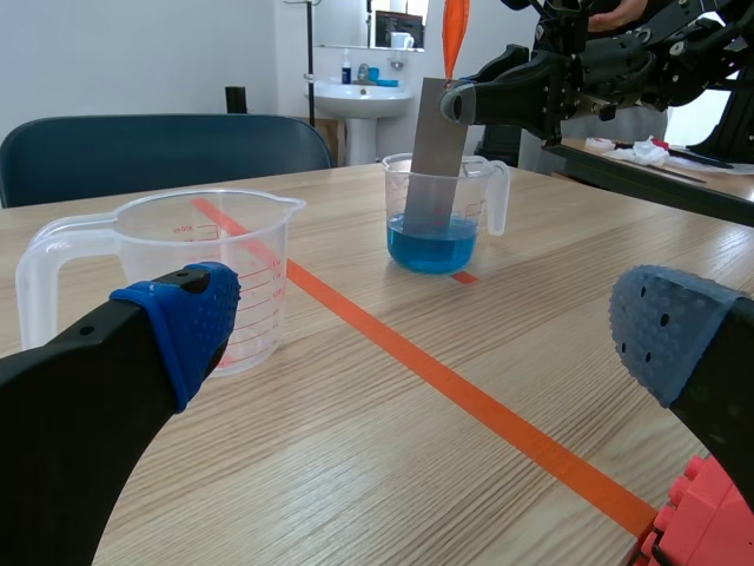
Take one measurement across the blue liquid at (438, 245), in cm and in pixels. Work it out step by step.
True size ≈ 7.2 cm
Endpoints: (387, 242), (472, 248)
Size in pixels = √((472 - 387)² + (248 - 242)²) = 85 px
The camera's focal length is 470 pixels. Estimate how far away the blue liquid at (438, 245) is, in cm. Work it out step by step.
Distance from the camera = focal length × true size / size in pixels = 470 × 7.2 / 85 = 39.8 cm
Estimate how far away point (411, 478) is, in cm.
20.5
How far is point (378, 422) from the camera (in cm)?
23.5
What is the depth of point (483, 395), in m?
0.259
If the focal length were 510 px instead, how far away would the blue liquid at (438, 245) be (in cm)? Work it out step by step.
Distance from the camera = focal length × true size / size in pixels = 510 × 7.2 / 85 = 43.2 cm
